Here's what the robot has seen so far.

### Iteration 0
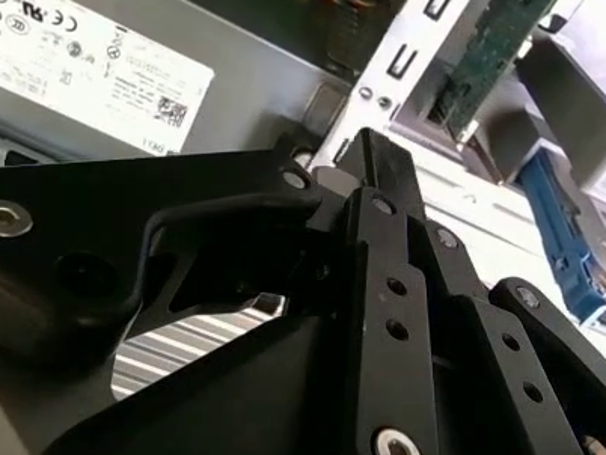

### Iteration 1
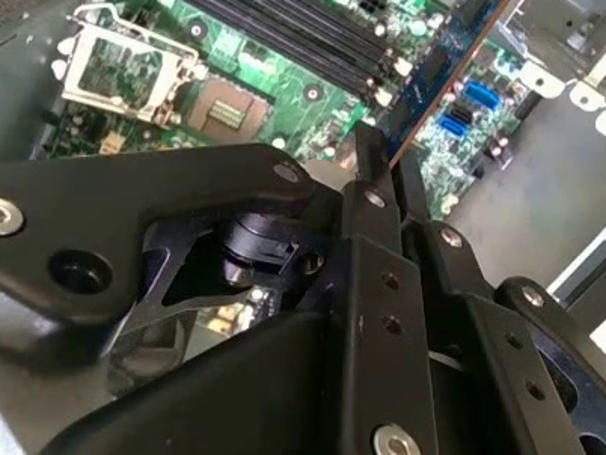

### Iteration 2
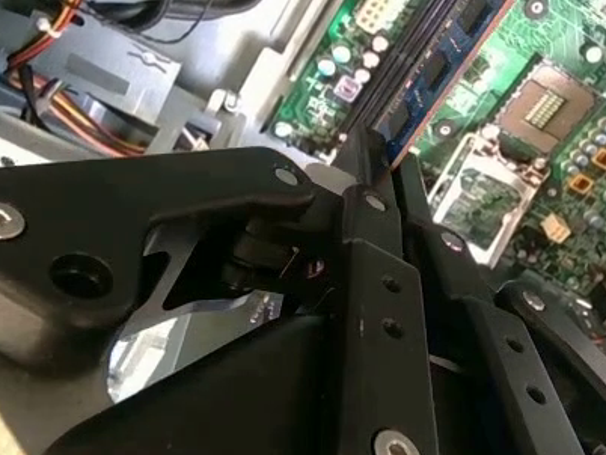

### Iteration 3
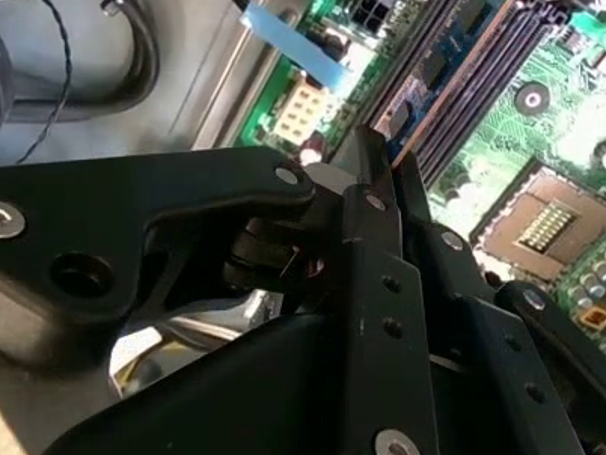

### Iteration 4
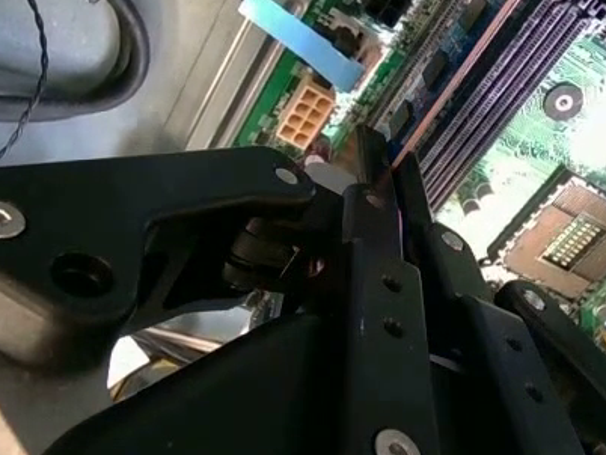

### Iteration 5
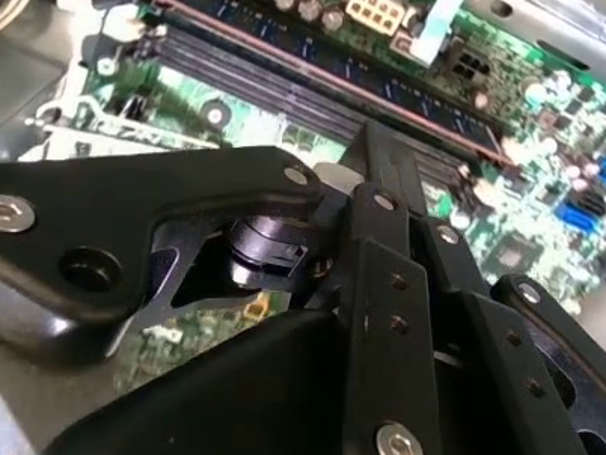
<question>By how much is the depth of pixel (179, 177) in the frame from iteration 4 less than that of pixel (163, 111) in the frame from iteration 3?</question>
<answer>12.4 centimeters.</answer>
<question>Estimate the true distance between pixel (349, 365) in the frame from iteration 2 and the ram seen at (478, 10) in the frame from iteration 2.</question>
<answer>23.9 centimeters.</answer>
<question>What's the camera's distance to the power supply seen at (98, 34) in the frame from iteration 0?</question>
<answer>20.3 centimeters.</answer>
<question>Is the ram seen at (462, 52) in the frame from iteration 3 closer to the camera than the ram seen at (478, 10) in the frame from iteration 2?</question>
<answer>Yep.</answer>
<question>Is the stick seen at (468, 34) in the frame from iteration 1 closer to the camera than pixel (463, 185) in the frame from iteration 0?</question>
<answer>Yep.</answer>
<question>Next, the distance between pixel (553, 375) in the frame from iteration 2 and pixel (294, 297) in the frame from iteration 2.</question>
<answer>4.8 centimeters.</answer>
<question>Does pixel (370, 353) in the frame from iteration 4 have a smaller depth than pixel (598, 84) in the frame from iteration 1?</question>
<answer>Yep.</answer>
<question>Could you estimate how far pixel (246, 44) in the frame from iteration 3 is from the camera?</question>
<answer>20.0 centimeters.</answer>
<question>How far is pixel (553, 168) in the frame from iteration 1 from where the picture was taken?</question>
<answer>30.7 centimeters.</answer>
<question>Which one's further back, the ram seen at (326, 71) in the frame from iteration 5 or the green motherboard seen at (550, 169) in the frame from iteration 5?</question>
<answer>The green motherboard.</answer>
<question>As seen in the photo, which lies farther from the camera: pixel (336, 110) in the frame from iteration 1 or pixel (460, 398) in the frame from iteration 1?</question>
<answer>Pixel (336, 110) in the frame from iteration 1.</answer>
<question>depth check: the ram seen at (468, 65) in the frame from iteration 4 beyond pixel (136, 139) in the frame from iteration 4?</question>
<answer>Nope.</answer>
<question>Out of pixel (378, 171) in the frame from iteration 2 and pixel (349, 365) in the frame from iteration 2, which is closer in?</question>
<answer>Pixel (349, 365) in the frame from iteration 2.</answer>
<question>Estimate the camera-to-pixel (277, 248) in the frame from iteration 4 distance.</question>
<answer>11.2 centimeters.</answer>
